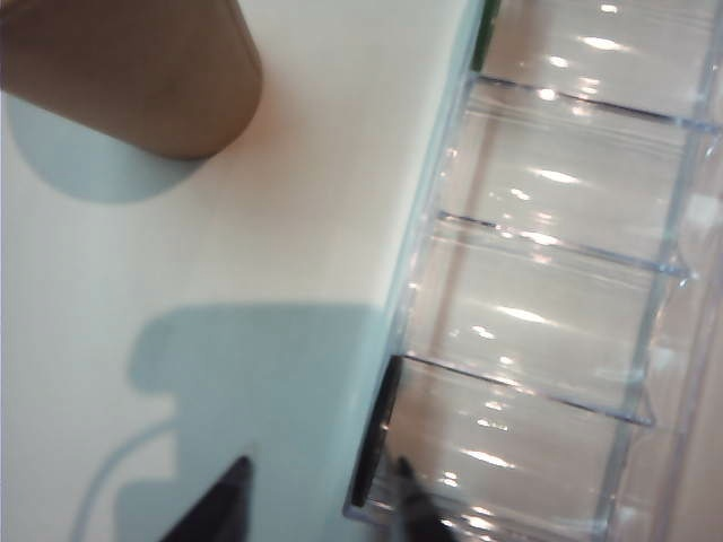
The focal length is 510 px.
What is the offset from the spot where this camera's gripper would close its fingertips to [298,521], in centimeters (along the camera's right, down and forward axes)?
(-1.2, 3.6, 5.8)

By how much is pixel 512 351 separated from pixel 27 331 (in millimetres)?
154

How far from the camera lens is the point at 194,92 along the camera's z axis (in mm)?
128

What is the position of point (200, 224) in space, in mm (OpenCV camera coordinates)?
(-55, -16, 165)

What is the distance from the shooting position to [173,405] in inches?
6.31

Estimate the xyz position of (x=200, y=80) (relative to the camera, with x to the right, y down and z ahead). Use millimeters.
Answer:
(-42, -47, 126)

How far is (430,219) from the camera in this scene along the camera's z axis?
0.158 m

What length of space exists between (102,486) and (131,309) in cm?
5.5

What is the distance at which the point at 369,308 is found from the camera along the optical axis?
0.515 ft

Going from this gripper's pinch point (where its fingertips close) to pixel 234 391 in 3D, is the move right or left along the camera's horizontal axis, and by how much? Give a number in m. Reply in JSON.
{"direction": "left", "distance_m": 0.033}

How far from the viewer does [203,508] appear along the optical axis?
0.263 ft

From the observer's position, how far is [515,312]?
15.2 centimetres

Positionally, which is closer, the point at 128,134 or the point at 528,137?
the point at 128,134

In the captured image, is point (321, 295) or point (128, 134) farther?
point (321, 295)

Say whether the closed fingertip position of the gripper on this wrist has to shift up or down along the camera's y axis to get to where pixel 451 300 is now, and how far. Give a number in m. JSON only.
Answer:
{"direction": "up", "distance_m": 0.029}

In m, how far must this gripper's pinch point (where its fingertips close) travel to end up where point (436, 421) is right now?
0.064

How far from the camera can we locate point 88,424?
162 mm

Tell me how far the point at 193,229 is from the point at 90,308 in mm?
42

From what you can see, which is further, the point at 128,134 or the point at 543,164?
the point at 543,164

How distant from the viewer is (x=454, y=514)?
0.488 ft

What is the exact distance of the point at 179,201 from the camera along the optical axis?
0.166 metres

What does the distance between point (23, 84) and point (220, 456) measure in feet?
0.367

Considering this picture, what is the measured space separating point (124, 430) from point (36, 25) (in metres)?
0.122

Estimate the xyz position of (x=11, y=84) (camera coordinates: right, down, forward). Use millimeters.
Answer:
(-67, -35, 95)
